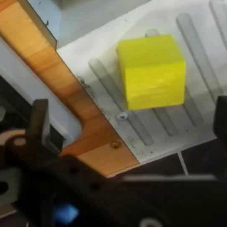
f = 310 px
[INFO] the yellow block at [153, 72] grip opening: 3 centimetres
[INFO] point-to-point distance the yellow block at [153, 72]–the grooved white sink ledge at [211, 34]: 5 centimetres
